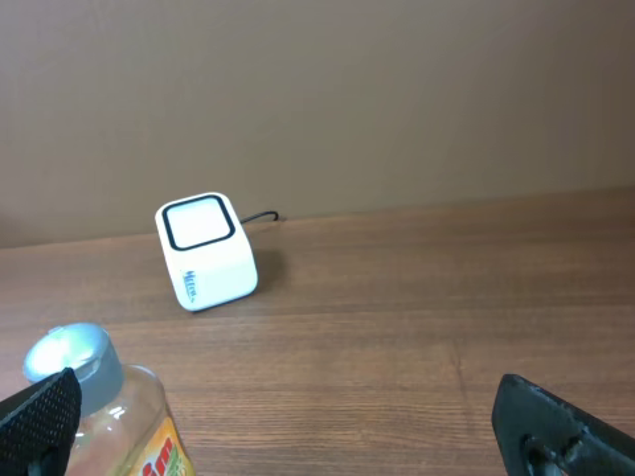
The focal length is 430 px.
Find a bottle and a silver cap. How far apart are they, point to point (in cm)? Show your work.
Bottle: pixel (127, 443), depth ≈ 16.9 cm
Silver cap: pixel (74, 345), depth ≈ 16.0 cm
Difference in the image plane ≈ 4.4 cm
Depth difference = 16.9 − 16.0 = 0.9 cm
Straight-line distance = √(difference in the image plane² + depth difference²) = √(4.4² + 0.9²) = 4.5 cm
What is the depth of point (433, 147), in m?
0.56
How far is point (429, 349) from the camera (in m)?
0.35
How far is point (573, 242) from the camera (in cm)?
46.5
